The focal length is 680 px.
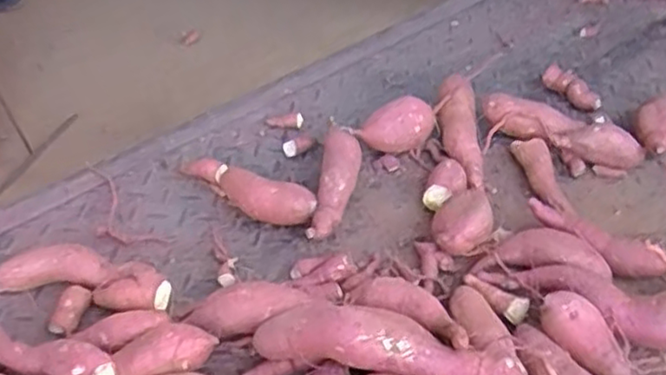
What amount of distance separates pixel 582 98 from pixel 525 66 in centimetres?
12.4

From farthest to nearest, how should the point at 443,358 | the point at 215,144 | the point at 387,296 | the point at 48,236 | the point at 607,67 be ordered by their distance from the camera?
the point at 607,67, the point at 215,144, the point at 48,236, the point at 387,296, the point at 443,358

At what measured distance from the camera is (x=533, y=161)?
0.804 metres

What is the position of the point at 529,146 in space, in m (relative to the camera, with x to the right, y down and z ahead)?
(0.234, -0.049, 0.815)

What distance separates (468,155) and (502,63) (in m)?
0.266

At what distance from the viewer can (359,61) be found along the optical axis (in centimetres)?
102.4

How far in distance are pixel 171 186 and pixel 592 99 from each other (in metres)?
0.556

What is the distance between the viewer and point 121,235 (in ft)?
2.556

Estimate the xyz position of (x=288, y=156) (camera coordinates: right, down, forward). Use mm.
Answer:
(-57, -39, 870)

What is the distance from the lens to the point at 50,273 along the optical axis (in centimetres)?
71.3

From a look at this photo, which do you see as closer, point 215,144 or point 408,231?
point 408,231

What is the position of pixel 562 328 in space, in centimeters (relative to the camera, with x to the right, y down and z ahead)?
(20.3, 12.4, 60.3)

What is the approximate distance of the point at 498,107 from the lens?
840mm

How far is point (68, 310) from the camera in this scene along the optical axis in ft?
2.221

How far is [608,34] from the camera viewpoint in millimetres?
1043

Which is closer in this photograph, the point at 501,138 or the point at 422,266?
the point at 422,266

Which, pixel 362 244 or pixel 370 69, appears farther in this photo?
pixel 370 69

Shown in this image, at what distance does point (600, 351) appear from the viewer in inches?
23.33

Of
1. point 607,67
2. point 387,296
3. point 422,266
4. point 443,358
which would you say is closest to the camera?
point 443,358

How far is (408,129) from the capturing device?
83.0 cm

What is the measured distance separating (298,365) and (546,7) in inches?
30.46

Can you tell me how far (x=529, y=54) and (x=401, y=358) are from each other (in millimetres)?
616

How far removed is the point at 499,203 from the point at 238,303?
342mm
